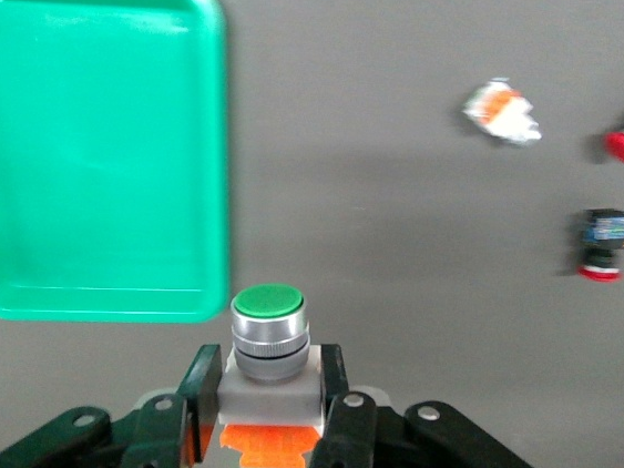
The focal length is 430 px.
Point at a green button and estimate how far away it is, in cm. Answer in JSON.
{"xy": [266, 301], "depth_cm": 15.0}
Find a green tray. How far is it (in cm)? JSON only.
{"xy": [84, 176], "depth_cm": 42.5}
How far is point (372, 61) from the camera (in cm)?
39.7
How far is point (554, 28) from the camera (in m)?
0.392
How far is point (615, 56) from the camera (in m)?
0.404
